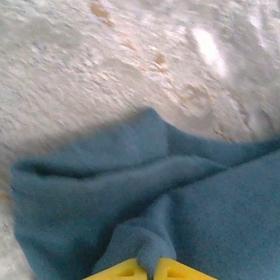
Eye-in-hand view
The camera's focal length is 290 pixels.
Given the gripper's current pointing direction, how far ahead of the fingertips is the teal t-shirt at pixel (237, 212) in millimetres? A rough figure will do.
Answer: 45
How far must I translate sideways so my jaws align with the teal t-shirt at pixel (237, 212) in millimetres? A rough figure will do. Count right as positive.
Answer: +42
